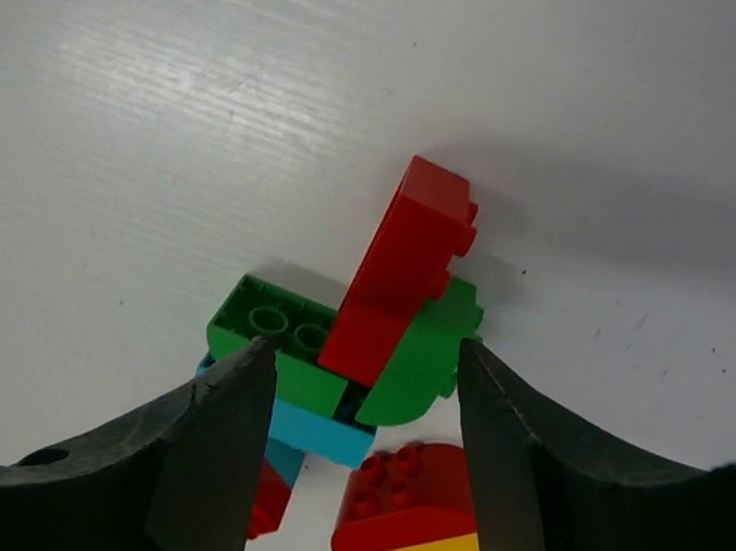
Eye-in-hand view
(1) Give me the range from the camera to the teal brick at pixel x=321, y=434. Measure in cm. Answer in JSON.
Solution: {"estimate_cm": 19.9}
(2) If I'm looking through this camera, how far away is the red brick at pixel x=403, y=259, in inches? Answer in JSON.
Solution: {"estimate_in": 6.2}
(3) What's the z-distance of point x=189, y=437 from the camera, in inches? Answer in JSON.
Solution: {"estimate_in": 3.5}
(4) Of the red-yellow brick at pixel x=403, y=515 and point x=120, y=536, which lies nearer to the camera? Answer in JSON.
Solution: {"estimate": "point x=120, y=536"}
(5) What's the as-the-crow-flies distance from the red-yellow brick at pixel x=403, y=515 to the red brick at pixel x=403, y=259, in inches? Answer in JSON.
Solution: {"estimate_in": 4.3}
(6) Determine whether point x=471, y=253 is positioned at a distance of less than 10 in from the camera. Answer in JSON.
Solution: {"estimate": true}
